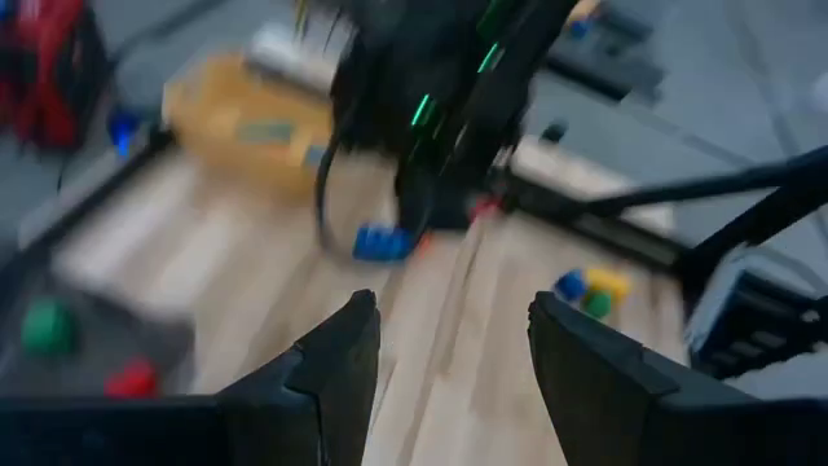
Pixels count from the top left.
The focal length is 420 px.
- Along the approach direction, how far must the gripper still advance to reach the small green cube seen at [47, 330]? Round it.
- 20 centimeters
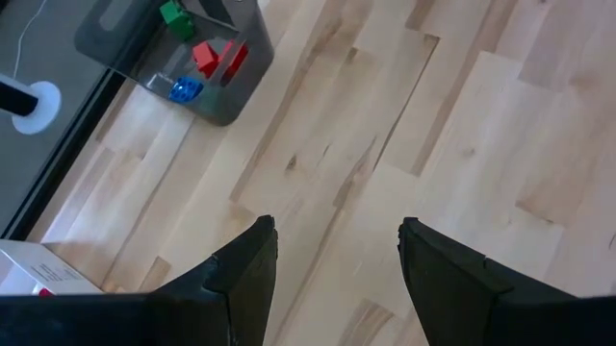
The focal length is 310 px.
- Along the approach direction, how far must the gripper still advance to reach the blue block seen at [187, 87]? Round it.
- 29 centimeters
